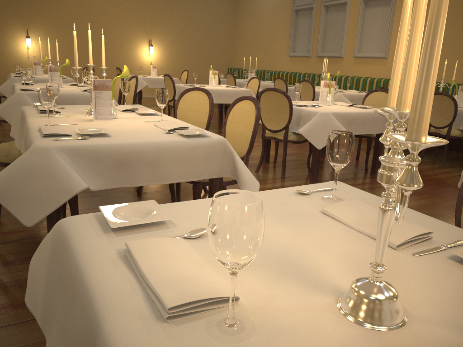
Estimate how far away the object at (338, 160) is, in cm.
130.3
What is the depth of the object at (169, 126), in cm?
257.1
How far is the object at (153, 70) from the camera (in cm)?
1009.1
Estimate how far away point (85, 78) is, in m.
5.189
